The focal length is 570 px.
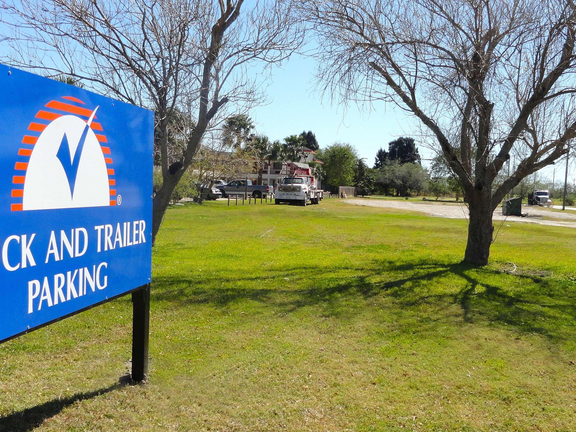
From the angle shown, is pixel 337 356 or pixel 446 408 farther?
pixel 337 356

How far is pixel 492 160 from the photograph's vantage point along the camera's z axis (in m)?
11.7

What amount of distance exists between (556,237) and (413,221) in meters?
7.26

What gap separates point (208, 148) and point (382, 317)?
24.2ft

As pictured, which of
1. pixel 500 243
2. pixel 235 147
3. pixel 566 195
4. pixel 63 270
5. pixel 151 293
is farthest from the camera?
pixel 566 195

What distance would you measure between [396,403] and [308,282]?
565 centimetres

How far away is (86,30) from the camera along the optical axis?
10.1m

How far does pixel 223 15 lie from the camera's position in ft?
36.2

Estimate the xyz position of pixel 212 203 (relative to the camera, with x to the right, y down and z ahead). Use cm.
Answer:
(-533, -81, 4060)

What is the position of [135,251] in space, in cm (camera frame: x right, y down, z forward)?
(-131, 32, 490)

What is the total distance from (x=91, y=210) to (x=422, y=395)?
3184mm

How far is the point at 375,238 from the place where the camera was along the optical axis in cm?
1858

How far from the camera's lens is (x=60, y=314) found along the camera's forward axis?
3.68 m

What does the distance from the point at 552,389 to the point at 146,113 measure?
14.8 feet

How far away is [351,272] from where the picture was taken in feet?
37.6

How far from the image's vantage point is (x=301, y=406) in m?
4.58

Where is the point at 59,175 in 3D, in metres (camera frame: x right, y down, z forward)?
(-1.44, -0.25, 3.65)

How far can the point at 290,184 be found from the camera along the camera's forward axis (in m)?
41.8

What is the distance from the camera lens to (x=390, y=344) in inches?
259

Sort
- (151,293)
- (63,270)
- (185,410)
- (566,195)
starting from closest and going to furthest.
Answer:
(63,270) < (185,410) < (151,293) < (566,195)

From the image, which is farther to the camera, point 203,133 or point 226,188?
point 226,188

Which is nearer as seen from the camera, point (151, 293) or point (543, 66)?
point (151, 293)

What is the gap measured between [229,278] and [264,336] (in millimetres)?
3825
